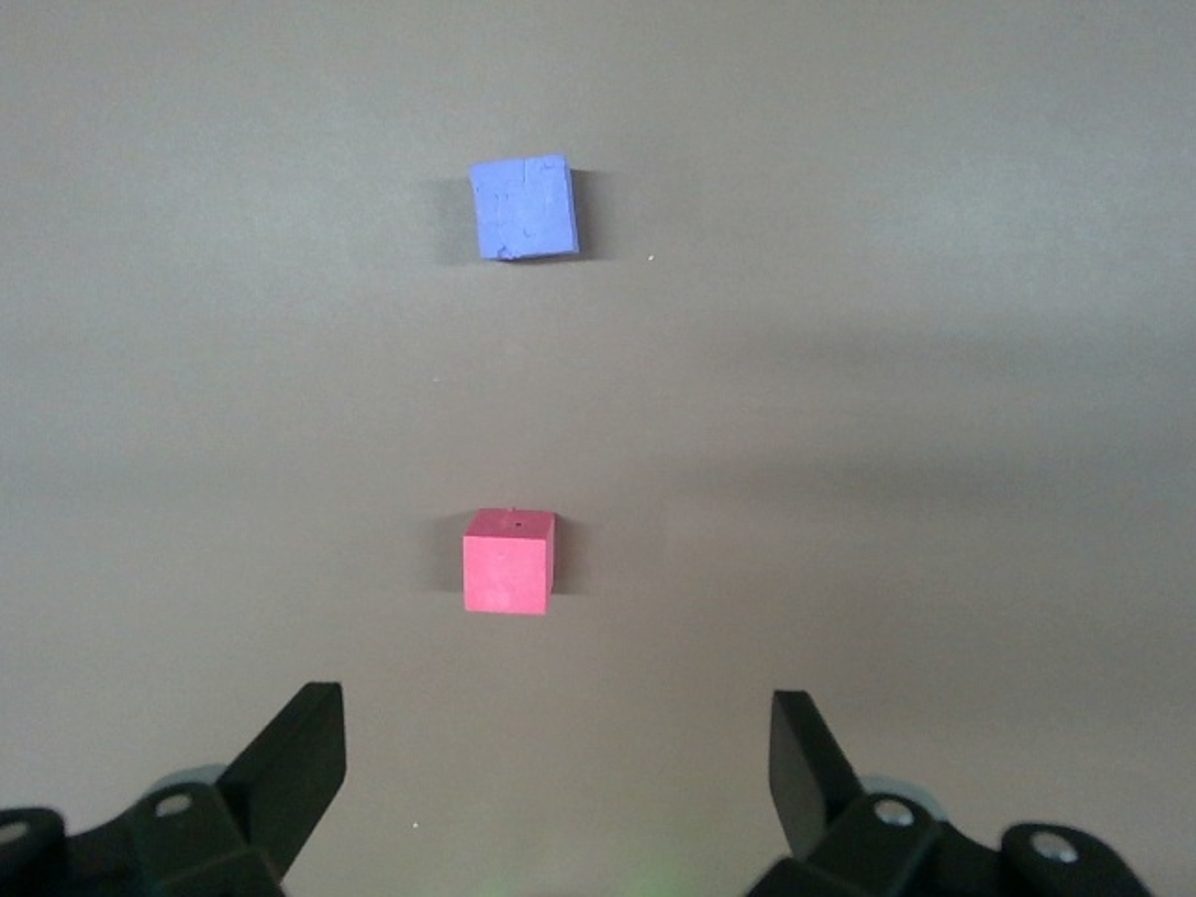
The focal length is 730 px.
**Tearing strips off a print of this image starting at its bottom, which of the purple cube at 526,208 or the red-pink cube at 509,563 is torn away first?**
the red-pink cube

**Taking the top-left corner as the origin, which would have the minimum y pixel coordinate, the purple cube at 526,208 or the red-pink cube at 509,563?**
the purple cube

